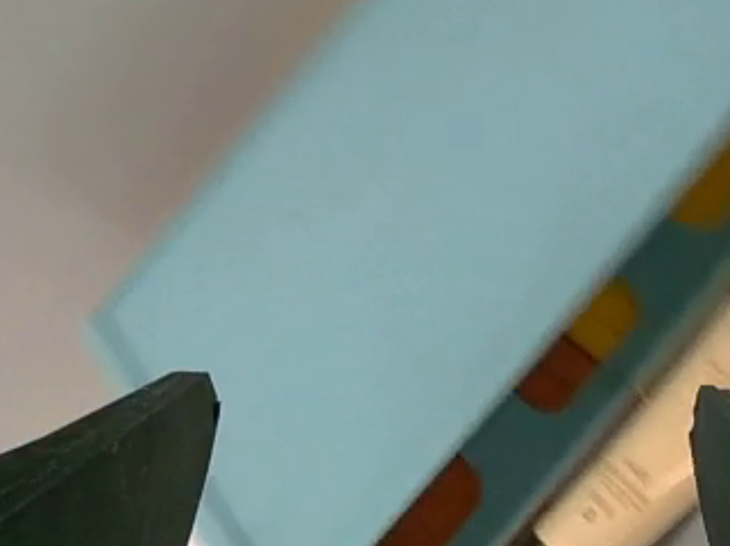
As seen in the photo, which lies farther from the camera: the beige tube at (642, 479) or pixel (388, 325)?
Pixel (388, 325).
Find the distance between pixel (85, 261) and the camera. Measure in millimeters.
601 millimeters.
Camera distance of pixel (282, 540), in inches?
14.3 inches.
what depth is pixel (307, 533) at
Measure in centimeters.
35.7 centimeters.
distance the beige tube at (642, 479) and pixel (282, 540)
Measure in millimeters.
146 millimeters.
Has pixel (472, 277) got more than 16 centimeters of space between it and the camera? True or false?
True.
